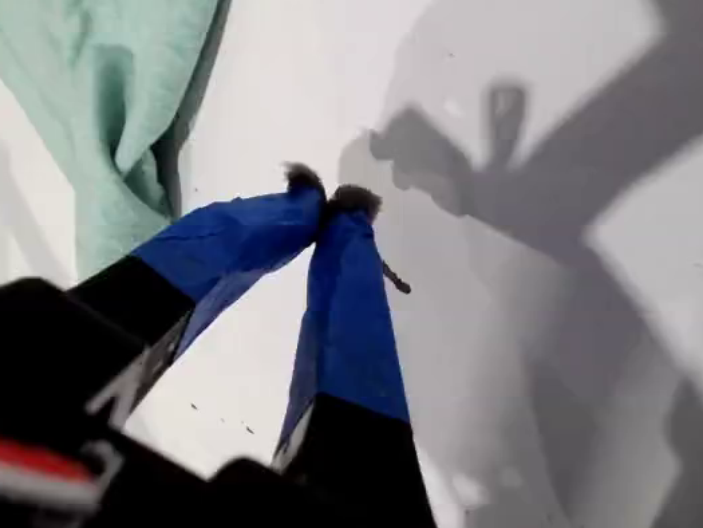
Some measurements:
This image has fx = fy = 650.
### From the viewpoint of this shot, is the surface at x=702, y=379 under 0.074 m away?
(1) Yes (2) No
2

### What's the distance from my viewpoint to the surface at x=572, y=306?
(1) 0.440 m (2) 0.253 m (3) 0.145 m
3

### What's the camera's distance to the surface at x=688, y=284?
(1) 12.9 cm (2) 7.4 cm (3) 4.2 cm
1

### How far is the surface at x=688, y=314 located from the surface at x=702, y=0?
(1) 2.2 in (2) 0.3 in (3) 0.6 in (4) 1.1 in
1

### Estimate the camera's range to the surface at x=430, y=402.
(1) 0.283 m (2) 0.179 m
2

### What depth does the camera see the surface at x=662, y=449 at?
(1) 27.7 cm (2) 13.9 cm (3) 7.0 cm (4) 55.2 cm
2

